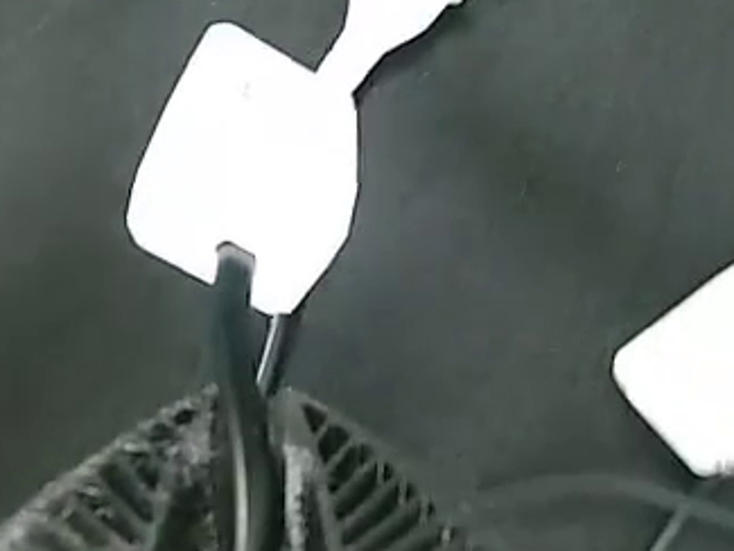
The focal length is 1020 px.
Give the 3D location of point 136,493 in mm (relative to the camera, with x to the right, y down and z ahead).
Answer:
(-25, 23, 109)

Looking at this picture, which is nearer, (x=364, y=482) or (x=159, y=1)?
(x=364, y=482)

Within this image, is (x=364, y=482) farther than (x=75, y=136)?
No

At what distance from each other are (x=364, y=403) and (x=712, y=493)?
3.43 inches

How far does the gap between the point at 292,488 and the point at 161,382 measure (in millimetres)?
133

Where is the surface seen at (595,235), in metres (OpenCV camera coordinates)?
(0.054, -0.009, 0.247)

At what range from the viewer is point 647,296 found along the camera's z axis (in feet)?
0.816

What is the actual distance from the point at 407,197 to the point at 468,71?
0.107 feet

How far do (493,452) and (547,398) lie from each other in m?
0.019

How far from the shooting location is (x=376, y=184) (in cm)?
24.4

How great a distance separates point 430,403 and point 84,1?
126 millimetres

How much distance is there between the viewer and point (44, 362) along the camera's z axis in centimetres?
24.7

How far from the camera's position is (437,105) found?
24.2cm

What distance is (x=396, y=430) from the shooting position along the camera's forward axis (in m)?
0.251

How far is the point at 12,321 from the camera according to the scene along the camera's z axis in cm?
24.6

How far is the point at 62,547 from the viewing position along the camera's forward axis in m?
0.098

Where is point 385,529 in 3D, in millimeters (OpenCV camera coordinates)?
(2, 26, 106)

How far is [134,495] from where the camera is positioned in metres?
0.108

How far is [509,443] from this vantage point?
252 mm

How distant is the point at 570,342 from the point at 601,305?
11 mm
